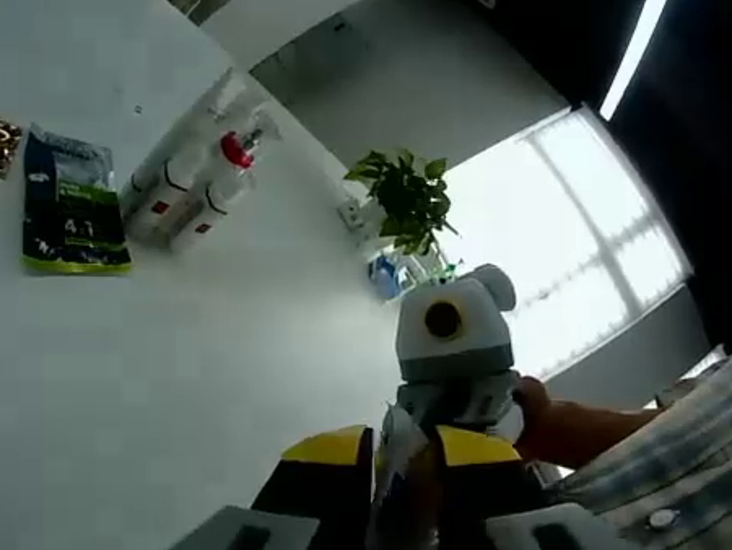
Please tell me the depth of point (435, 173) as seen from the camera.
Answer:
about 1.11 metres
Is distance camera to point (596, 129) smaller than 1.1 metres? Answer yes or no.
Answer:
no
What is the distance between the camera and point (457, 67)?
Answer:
about 2.47 metres
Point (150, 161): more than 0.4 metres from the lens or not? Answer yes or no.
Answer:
no
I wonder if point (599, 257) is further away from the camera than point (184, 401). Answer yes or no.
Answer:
yes
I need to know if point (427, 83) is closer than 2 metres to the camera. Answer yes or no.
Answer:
no
